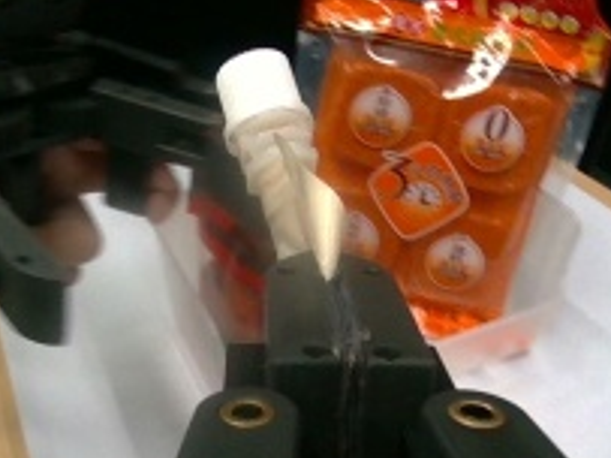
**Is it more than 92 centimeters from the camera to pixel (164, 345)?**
no

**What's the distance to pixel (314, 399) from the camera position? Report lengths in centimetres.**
approximately 7.8 centimeters

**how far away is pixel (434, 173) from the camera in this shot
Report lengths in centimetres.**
approximately 41.1 centimeters

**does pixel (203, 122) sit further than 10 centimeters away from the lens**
yes

